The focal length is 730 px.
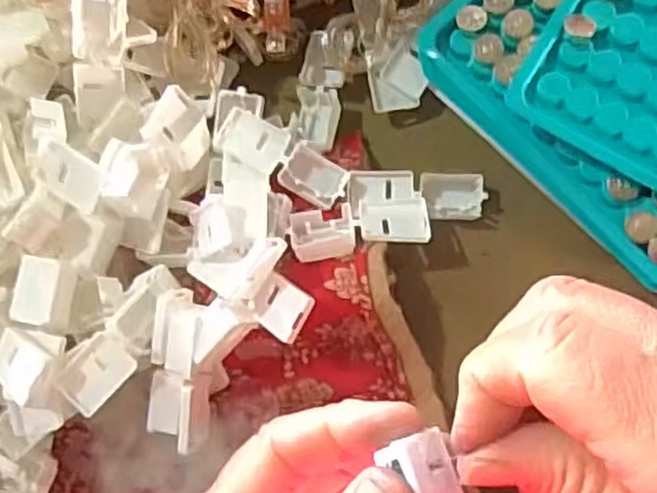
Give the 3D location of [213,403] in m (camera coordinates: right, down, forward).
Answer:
(-0.046, 0.063, 0.295)

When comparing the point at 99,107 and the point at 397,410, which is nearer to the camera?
the point at 397,410

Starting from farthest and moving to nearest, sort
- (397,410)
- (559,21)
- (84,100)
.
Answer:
1. (84,100)
2. (559,21)
3. (397,410)

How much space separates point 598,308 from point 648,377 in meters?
0.03

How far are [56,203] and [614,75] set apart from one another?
211 mm

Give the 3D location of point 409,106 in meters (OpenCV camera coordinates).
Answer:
(0.034, -0.059, 0.310)

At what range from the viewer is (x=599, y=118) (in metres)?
0.26

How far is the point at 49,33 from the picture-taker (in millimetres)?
289

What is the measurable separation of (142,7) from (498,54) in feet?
0.49

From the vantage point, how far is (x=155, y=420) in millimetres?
282

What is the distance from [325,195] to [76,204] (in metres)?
0.10

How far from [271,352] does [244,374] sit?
0.58 inches

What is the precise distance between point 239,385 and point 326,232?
0.07 meters

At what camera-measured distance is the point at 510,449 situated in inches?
7.69

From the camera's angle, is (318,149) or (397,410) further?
(318,149)

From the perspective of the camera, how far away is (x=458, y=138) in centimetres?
31.4

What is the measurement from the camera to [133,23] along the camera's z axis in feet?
0.99

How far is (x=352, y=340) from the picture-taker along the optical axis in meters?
0.29

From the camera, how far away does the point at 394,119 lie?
1.037 feet

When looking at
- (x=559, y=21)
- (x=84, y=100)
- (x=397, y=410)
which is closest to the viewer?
(x=397, y=410)

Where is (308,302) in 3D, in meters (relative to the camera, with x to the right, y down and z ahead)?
(-0.007, 0.021, 0.269)

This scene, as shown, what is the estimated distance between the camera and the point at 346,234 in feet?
0.97
